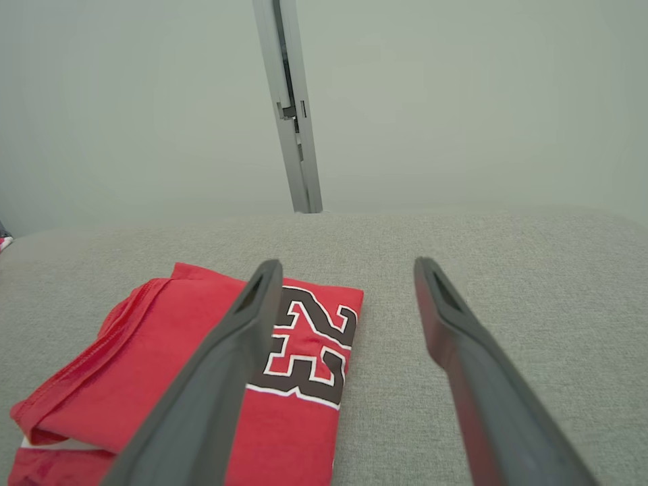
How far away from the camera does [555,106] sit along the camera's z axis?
2.107 feet

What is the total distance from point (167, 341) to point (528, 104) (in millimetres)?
750

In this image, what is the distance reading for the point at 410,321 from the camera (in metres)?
0.287

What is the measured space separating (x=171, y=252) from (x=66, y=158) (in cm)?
70.8

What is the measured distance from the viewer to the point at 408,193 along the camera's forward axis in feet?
2.577

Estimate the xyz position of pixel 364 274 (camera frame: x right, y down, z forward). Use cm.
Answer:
(4.4, 3.3, 35.2)

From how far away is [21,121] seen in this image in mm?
863

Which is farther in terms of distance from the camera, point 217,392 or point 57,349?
point 57,349

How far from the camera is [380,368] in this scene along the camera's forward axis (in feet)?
0.828

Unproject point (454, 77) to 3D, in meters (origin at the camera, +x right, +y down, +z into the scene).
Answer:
(0.261, -0.331, 0.648)

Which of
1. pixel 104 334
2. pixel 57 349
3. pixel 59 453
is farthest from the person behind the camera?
pixel 57 349

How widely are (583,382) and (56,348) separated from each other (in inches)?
17.53

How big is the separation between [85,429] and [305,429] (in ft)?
0.437

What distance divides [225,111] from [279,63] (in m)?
0.166

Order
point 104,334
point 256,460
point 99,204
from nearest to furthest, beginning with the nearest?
1. point 256,460
2. point 104,334
3. point 99,204

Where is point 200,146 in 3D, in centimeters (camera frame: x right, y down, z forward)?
(-29.8, -23.5, 81.4)

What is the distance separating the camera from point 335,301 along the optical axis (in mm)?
280

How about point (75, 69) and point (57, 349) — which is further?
point (75, 69)

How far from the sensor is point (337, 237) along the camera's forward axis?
0.432m

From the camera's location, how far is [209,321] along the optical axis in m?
0.271

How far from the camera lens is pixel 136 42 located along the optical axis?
0.719 meters

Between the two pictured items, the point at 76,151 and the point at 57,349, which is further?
the point at 76,151

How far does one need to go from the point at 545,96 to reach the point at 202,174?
786 millimetres
